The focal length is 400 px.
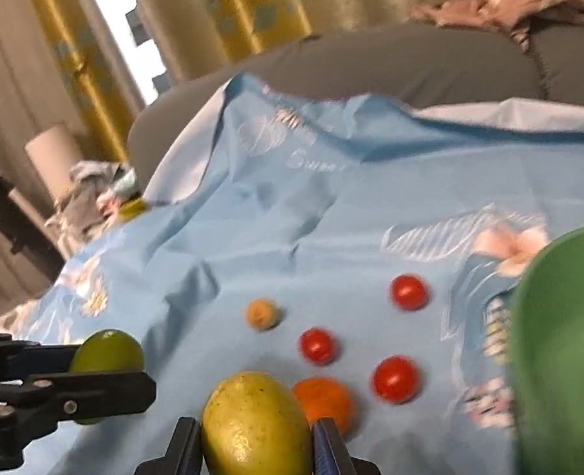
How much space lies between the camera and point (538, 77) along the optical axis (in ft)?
1.584

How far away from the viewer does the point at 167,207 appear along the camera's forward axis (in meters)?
0.661

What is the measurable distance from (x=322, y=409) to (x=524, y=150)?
46.5cm

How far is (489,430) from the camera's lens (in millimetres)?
156

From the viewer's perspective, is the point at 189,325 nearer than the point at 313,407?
No

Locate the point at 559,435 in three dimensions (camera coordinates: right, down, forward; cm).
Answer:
(14.7, 9.4, 15.7)

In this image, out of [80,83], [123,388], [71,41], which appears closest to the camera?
[123,388]

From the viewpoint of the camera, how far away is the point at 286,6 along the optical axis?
0.961 m

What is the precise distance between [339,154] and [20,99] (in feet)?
4.231

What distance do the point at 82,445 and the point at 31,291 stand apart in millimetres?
1934

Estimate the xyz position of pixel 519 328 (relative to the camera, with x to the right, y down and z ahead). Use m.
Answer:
(0.104, 0.035, 0.155)

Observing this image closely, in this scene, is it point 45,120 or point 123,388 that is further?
point 45,120

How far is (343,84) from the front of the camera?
0.582 meters

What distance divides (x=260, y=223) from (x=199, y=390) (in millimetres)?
207

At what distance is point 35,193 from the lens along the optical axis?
138.2cm

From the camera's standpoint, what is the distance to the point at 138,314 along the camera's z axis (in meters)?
0.374

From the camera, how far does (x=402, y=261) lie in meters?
0.324
